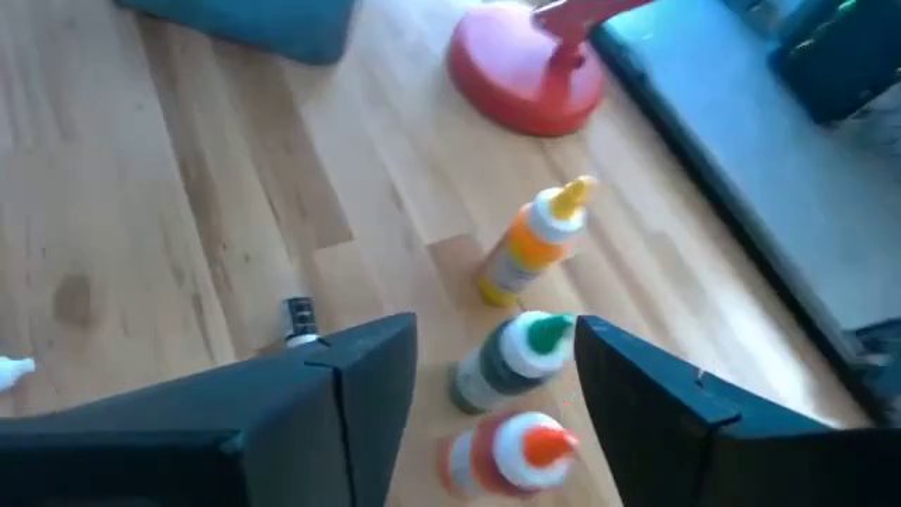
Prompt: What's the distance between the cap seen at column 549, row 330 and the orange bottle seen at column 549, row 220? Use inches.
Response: 2.6 in

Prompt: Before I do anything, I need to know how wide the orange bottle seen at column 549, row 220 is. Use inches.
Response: 1.3 in

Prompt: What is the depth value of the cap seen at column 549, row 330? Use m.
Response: 0.191 m

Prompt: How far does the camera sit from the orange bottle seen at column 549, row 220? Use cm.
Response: 23.5 cm

